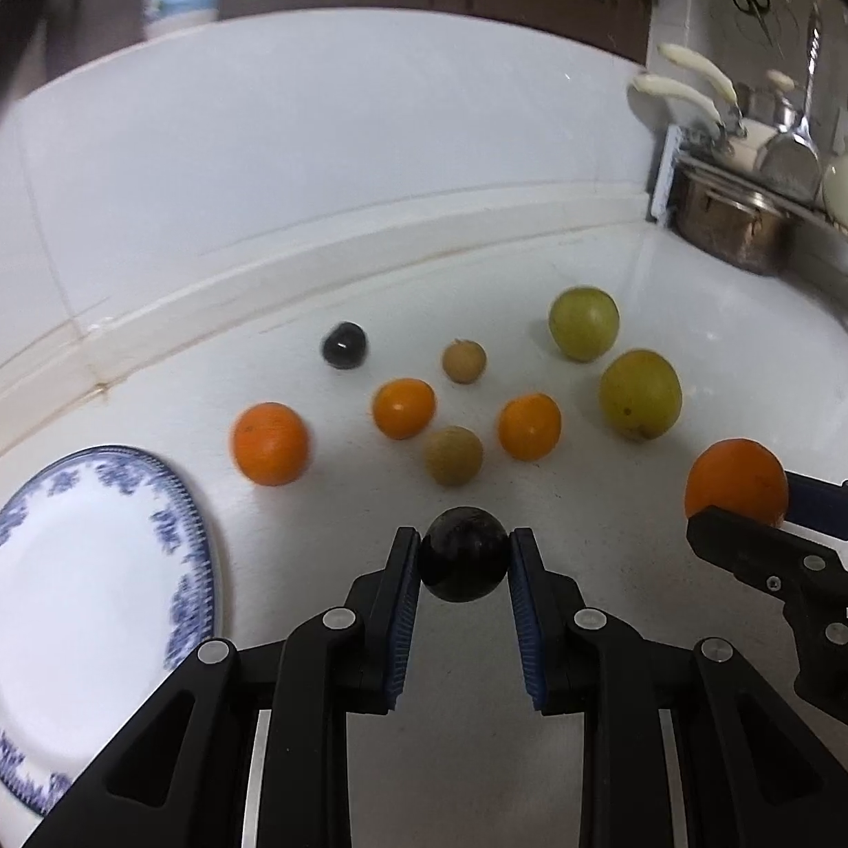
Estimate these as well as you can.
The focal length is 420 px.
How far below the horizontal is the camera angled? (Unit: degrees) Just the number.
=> 45
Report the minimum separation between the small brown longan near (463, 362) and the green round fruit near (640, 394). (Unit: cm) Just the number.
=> 6.7
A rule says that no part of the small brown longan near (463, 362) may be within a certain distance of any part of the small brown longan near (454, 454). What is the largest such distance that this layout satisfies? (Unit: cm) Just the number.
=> 5.5
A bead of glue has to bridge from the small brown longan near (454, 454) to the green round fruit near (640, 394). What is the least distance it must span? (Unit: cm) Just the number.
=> 7.1
